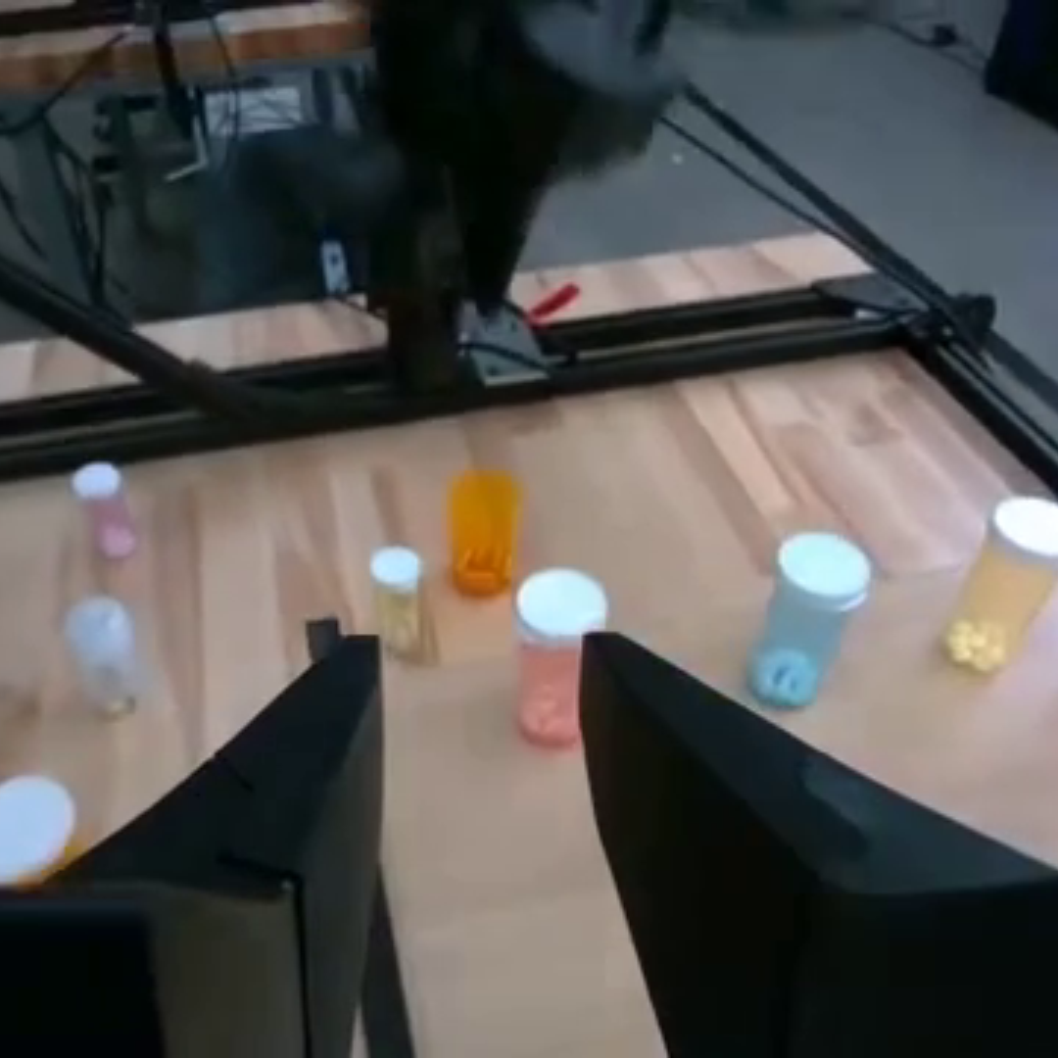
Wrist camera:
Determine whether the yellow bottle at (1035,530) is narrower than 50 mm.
yes
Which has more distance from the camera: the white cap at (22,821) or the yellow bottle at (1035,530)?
white cap
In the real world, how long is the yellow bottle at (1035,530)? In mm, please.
64
